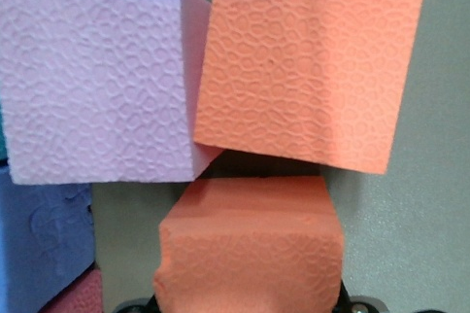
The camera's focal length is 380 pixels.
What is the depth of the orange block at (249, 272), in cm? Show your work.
Physical span ≈ 5.5 cm
Endpoints: (156, 272), (340, 272)
Apparent span = 340 - 156 = 184 px
Depth = focal length · physical span / apparent span = 380 · 5.5 / 184 = 11.4 cm
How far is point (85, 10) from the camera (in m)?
0.11
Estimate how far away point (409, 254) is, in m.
0.18
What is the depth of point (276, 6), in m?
0.11
